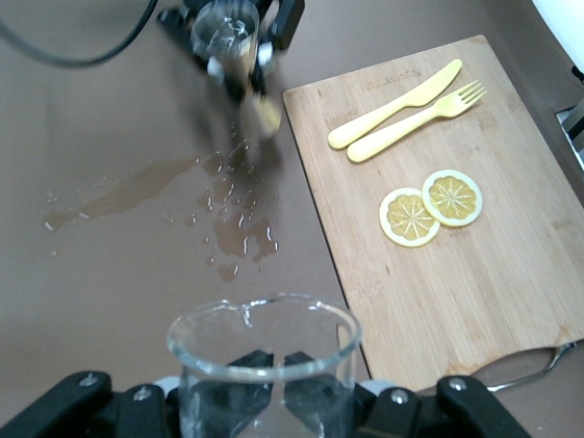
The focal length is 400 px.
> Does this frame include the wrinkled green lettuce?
no
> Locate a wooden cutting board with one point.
(496, 271)
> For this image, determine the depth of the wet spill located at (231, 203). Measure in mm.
431 mm
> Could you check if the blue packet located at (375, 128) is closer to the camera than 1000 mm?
not in this picture
